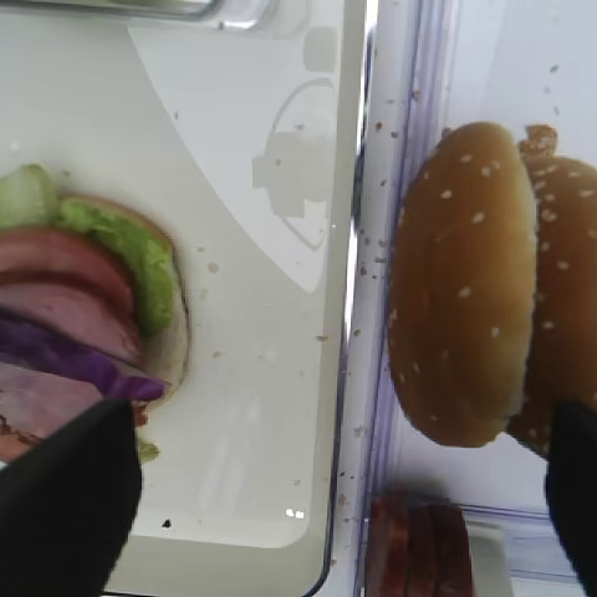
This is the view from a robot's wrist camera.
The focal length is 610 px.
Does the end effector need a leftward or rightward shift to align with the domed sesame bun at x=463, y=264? Right
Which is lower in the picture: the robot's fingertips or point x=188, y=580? Point x=188, y=580
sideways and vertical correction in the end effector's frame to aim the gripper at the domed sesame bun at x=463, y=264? 28 millimeters right, then 27 millimeters up
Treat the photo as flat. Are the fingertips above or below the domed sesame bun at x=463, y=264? Below
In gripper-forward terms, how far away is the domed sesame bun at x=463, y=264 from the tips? About 31 millimeters
